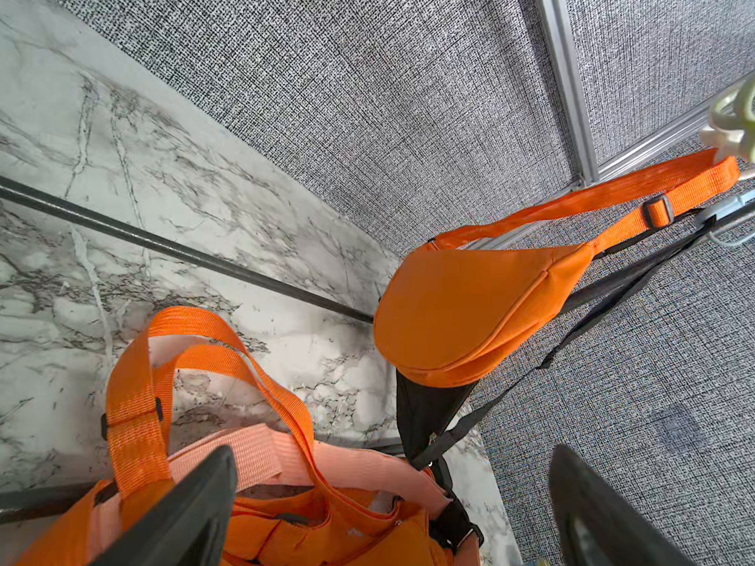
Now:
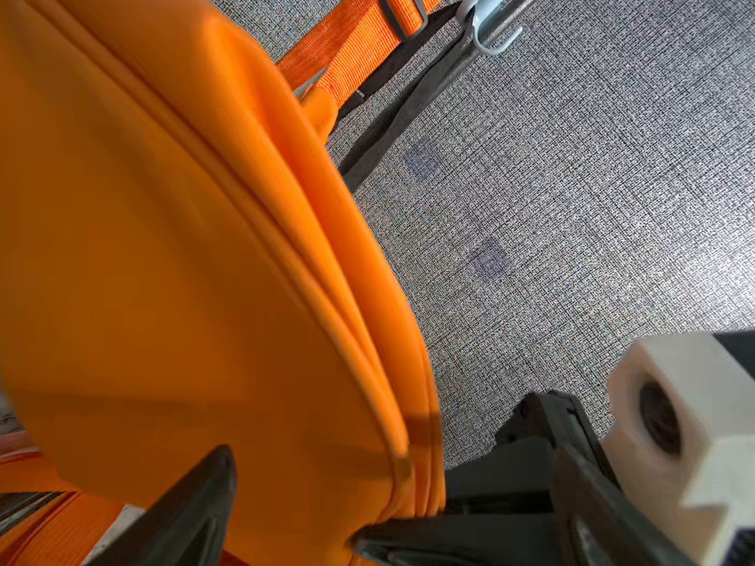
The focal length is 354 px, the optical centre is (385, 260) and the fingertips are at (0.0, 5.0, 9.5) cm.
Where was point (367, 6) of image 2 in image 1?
[632, 208]
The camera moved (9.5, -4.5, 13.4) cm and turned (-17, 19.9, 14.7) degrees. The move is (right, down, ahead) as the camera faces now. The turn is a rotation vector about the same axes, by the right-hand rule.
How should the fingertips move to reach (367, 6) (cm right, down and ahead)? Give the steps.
Same point in image 1: (632, 208)
Lens distortion: small
With the camera's turn undone = (632, 208) rotated by (17, -19.9, -14.7) degrees = (464, 65)
Shift in x = 464 - 367 = 97 px
Pixels from centre = 464 - 385 = 79 px
Depth = (focal length × move right - pixels from centre × move ahead) / shift = (354 × 9.5 - 79 × 13.4) / 97 = (3363 - 1058.6) / 97 = 2304.4 / 97 = 23.8 cm
Right of the camera ≈ -1.2 cm
Down from the camera ≈ -16.1 cm
Offset = (right, down, depth) - fingertips = (-1.2, -16.1, 23.8) - (0.0, 5.0, 9.5) = (-1.2, -21.1, 14.3) cm
Would closing now pinch that exact spot? no
